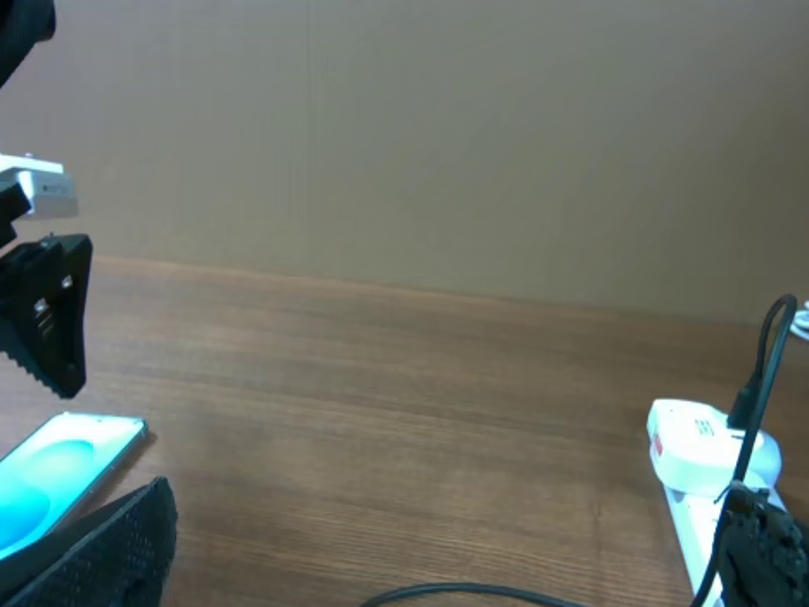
- Sideways move to line up with the phone at (31, 490), please.
- left by 243 millimeters
- Project the fingertip-to-phone at (31, 490) vector onto the approach axis: how long is it?
- 177 millimeters
